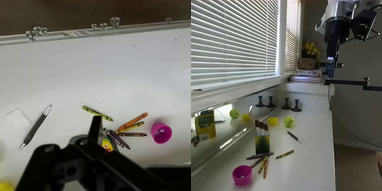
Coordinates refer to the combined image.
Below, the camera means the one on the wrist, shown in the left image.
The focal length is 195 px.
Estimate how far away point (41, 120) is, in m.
0.472
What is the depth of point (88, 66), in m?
0.465
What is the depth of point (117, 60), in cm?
47.9
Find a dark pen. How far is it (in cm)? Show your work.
Pixel: (36, 127)
Edge pixels: (20, 149), (50, 104)
Size in the image = sqrt((50 - 20)**2 + (149 - 104)**2) = 54 px
Actual size ~ 14.0 cm
Depth = focal length * actual size / size in the image = 195 * 14.0 / 54 = 50.6 cm
